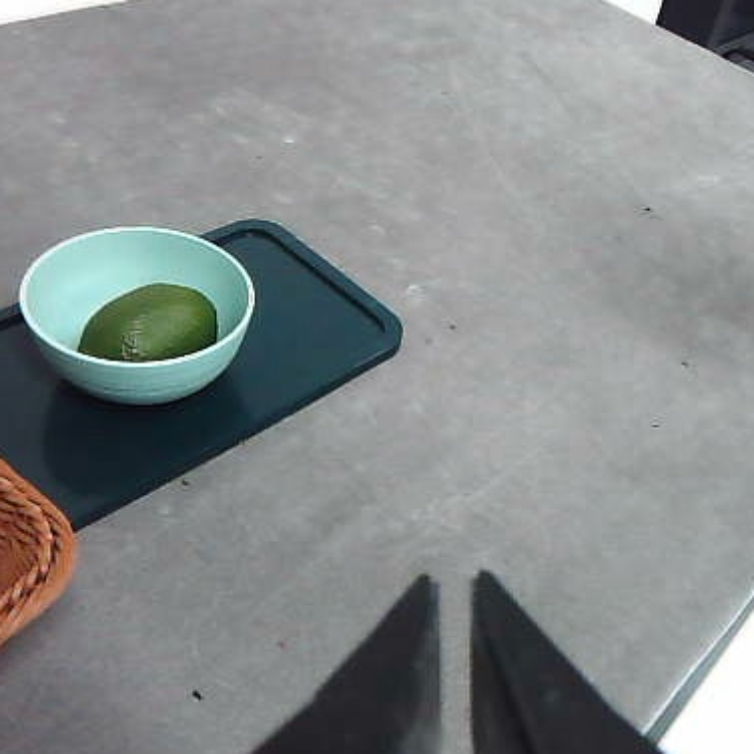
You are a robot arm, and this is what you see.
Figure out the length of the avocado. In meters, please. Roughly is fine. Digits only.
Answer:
0.07
